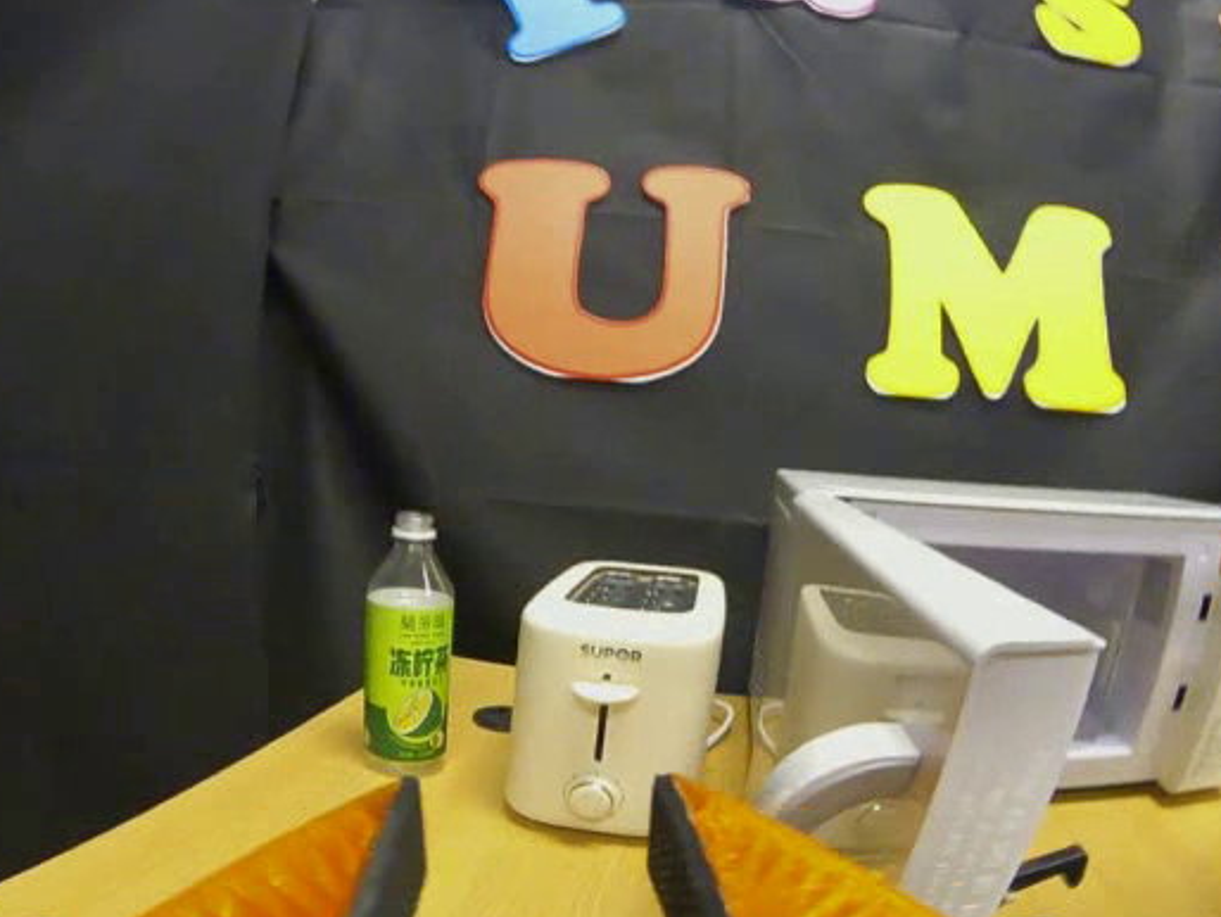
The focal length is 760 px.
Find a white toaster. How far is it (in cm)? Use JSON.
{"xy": [621, 623], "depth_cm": 41.4}
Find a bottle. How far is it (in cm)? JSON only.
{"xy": [409, 599], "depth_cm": 47.0}
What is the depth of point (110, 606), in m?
0.688
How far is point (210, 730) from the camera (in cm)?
79.5
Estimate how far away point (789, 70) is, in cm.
81.4
